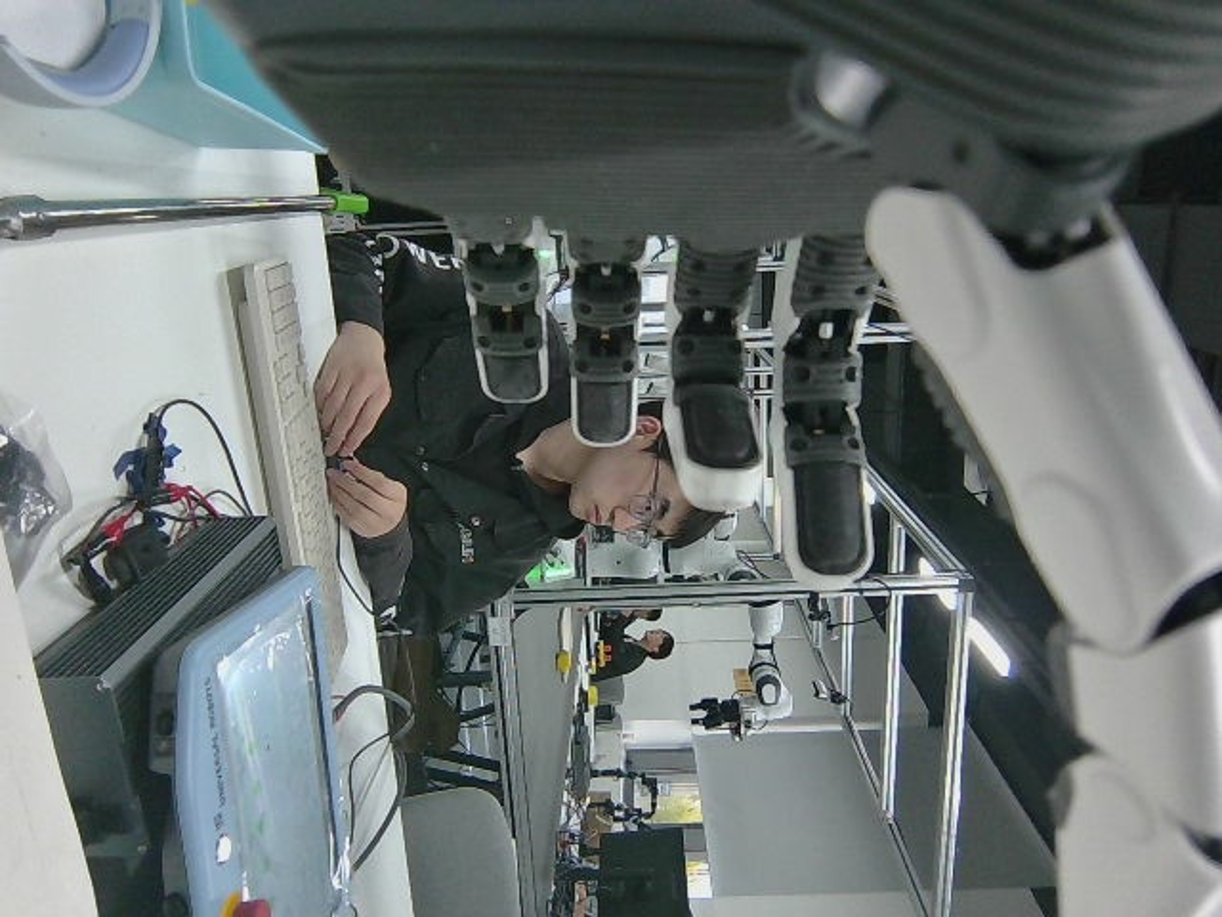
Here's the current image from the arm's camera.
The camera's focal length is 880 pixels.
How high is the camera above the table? 14.1 inches
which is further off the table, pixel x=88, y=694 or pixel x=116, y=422 Pixel x=88, y=694
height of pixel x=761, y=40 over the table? 14.6 inches
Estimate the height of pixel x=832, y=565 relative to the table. 15.6 inches
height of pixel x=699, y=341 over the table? 14.7 inches
